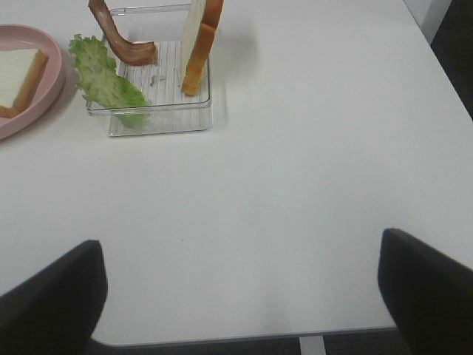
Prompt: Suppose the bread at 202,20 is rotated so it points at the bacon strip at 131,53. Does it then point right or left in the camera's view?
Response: Left

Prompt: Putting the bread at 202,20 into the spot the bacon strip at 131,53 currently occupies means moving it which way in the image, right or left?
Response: Left

